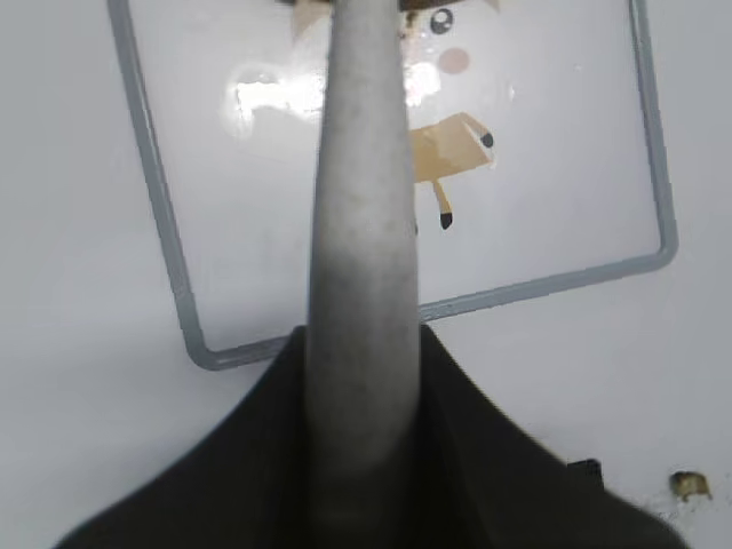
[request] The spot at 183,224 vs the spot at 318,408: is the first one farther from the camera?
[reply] Yes
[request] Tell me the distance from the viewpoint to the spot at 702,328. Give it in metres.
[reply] 0.270m
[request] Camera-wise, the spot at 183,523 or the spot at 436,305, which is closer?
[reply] The spot at 183,523
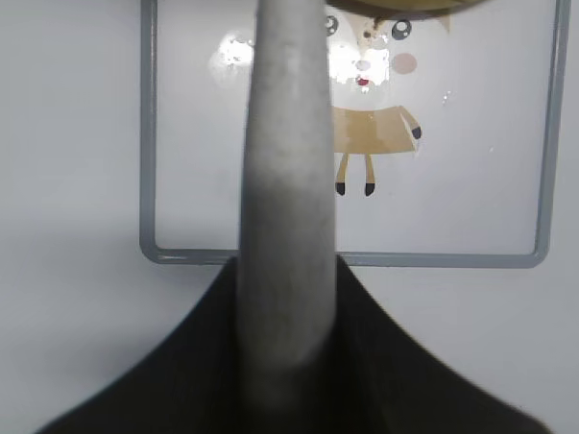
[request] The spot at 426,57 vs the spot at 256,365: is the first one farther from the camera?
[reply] Yes
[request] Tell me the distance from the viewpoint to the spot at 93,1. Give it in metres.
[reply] 0.240m
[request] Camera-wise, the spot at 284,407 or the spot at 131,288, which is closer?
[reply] The spot at 284,407
